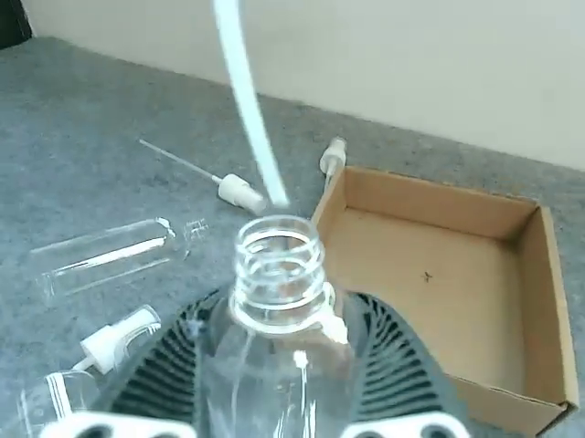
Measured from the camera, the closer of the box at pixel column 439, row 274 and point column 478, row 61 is the box at pixel column 439, row 274.
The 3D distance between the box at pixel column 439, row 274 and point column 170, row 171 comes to 0.254 m.
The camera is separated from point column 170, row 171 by 0.385 m.
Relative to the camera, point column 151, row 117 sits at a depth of 0.462 m.
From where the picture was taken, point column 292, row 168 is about 0.389 m away.
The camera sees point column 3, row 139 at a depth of 0.424 m.
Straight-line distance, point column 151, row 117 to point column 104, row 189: 0.132 m.
